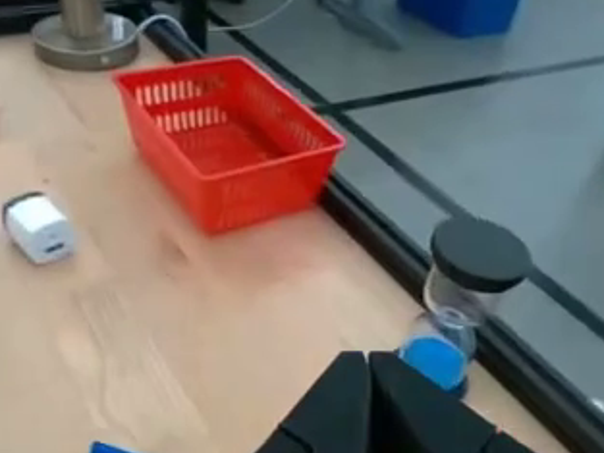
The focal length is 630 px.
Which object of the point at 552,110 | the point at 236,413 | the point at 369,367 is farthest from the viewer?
the point at 552,110

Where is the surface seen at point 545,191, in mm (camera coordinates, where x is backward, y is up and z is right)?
(-2084, 114, 809)

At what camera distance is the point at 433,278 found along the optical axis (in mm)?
299

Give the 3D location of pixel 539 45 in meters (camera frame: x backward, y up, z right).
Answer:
(-3.169, 0.901, 1.184)

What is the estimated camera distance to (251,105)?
511 mm

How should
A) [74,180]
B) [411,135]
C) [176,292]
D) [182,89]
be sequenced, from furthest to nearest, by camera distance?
[411,135], [182,89], [74,180], [176,292]

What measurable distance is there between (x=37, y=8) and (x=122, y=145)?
24.8 centimetres

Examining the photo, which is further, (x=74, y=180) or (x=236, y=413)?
(x=74, y=180)

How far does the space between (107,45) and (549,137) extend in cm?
213.1

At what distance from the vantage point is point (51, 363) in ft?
1.068

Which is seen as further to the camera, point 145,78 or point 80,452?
point 145,78

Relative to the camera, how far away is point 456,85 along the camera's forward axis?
266.6cm

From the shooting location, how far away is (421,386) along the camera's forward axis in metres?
0.086

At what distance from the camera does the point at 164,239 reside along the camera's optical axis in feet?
1.364

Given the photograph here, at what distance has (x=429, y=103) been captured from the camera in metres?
2.504

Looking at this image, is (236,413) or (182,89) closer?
(236,413)

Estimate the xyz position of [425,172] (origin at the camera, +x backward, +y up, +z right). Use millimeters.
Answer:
(-2090, 177, 410)

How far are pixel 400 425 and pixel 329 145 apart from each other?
36.9 centimetres

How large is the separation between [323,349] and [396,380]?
10.72 inches

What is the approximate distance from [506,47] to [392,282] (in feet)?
9.782

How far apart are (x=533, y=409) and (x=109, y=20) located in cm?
53.0

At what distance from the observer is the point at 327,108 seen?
7.789 feet

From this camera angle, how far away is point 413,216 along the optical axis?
1895 millimetres
